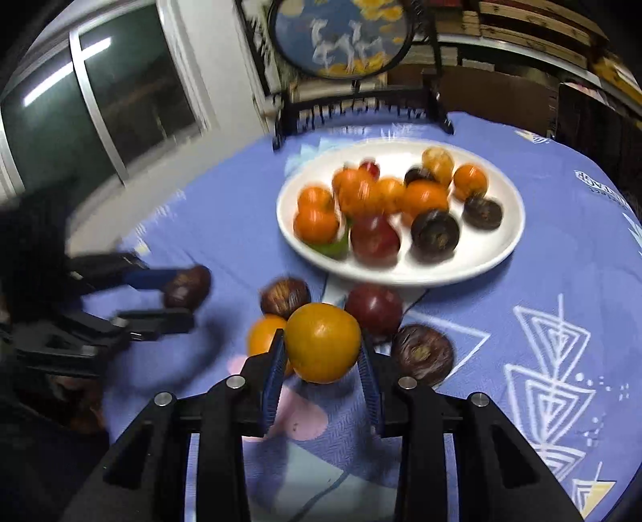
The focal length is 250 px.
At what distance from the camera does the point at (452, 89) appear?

0.797 m

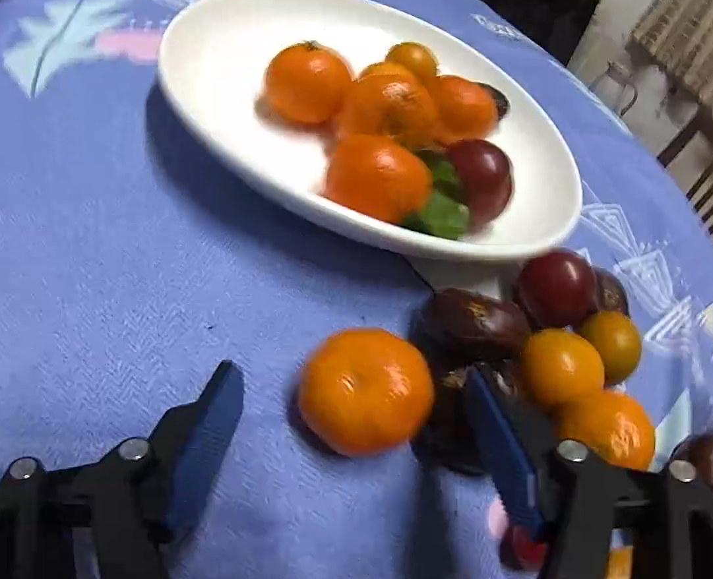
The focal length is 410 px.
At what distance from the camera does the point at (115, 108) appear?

0.167 m

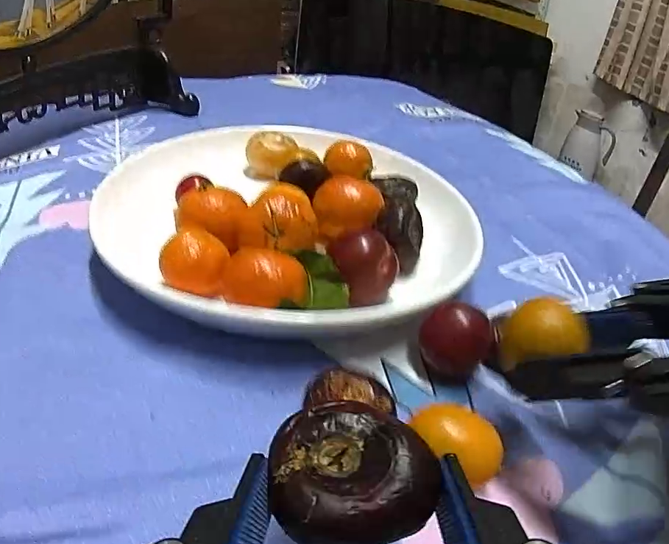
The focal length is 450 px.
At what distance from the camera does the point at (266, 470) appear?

0.105 m

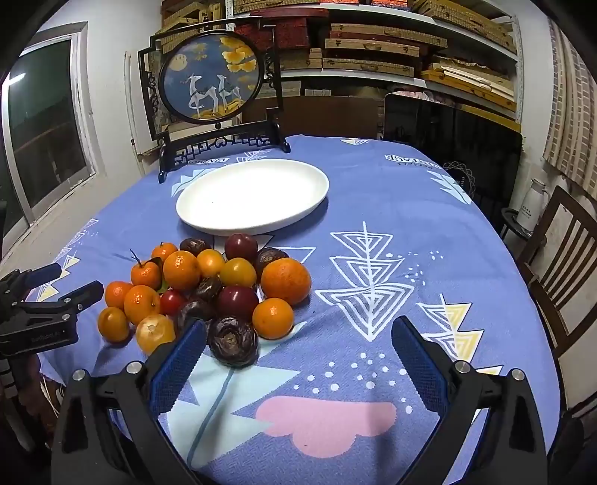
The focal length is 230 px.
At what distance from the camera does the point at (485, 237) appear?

0.274 m

